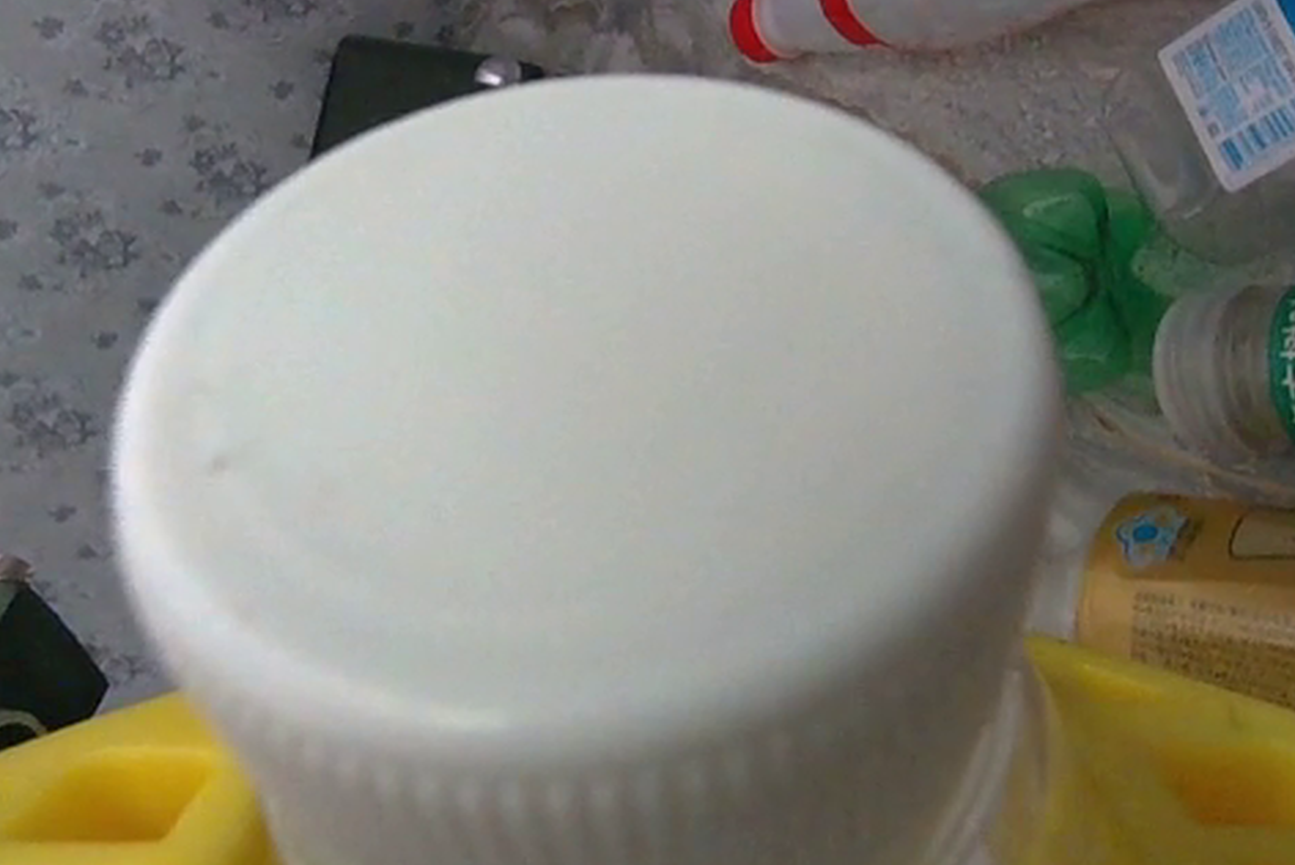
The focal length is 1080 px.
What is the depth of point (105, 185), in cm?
61.8
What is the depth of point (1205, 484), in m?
0.286
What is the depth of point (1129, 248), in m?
0.278
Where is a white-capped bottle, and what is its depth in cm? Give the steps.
Location: (591, 506)
Edge pixels: (113, 510), (1046, 510)
Span in the image = 1046 − 113 = 933 px
Real span ≈ 5.0 cm
Distance = focal length × real span ÷ span in the image = 1080 × 5.0 ÷ 933 = 5.8 cm
